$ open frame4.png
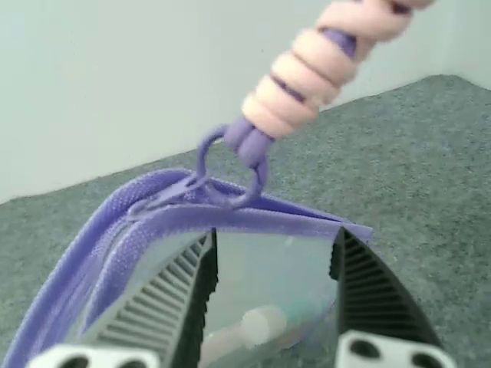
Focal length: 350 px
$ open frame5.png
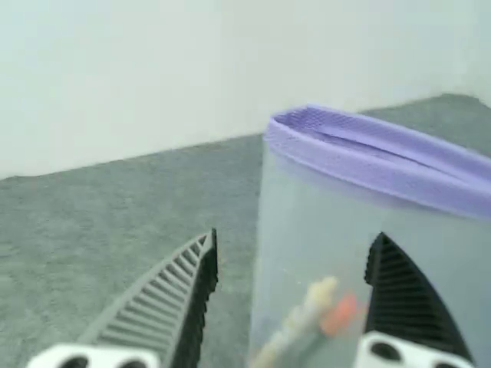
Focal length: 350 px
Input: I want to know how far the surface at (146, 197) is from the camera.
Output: approximately 17.3 inches
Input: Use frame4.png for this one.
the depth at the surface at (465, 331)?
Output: approximately 11.1 inches
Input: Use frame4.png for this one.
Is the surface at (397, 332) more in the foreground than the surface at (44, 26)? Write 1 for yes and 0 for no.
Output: 1
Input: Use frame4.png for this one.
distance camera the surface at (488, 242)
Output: approximately 14.0 inches
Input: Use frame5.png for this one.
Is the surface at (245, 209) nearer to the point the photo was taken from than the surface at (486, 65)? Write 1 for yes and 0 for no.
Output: 1
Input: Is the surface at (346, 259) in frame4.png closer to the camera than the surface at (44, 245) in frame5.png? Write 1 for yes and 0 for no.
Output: 1
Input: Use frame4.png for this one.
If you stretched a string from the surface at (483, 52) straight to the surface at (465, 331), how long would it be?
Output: approximately 23.2 inches
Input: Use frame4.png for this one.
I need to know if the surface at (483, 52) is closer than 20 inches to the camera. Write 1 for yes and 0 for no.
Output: 0
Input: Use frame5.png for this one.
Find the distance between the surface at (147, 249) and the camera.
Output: approximately 14.5 inches
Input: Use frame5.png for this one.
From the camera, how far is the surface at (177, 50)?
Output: approximately 18.2 inches
